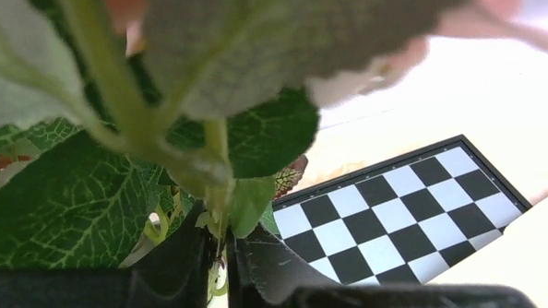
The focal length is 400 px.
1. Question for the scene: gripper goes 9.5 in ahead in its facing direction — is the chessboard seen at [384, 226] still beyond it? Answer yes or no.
no
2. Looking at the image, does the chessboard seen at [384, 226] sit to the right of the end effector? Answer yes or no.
yes
